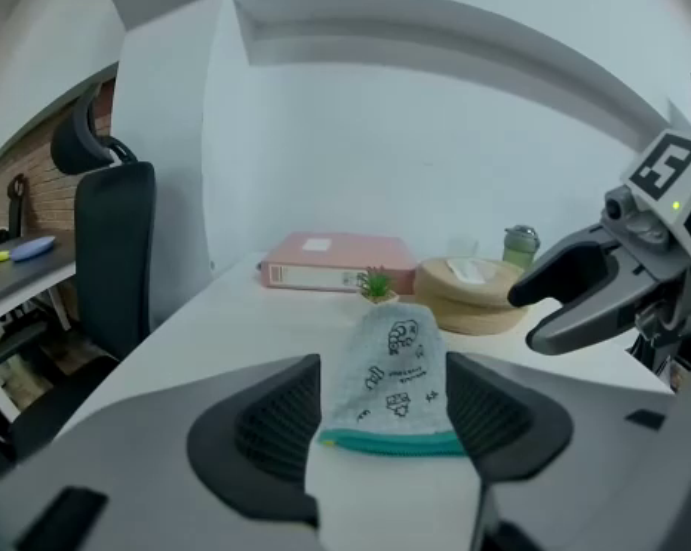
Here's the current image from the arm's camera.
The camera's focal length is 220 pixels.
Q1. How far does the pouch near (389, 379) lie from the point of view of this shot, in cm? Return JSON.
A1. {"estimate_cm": 23.3}

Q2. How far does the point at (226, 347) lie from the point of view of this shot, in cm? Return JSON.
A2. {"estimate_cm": 30.4}

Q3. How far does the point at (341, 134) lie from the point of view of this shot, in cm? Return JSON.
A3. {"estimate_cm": 57.8}

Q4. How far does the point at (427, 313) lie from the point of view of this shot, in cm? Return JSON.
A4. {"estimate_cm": 26.9}

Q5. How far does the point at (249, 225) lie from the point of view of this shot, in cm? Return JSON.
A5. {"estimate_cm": 72.3}

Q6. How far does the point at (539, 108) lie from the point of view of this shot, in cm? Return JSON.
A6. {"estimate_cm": 44.8}

